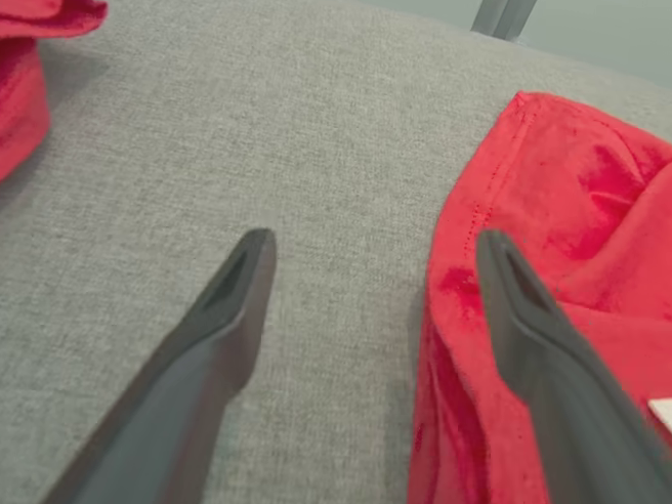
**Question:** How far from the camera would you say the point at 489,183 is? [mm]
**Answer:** approx. 198mm

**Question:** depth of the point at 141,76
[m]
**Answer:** approx. 0.205m

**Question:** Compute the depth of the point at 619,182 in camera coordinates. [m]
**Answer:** approx. 0.205m

